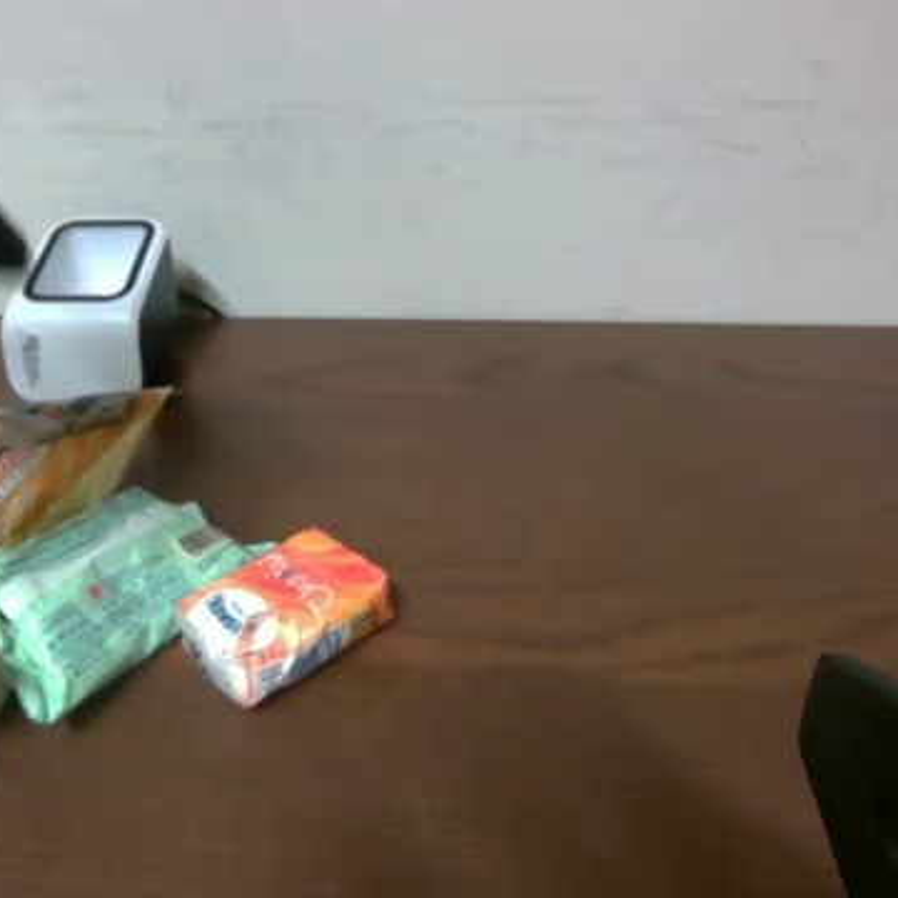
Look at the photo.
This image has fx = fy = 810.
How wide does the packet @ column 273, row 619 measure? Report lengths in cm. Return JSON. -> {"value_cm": 4.8}
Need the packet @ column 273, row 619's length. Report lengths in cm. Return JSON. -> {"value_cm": 7.6}
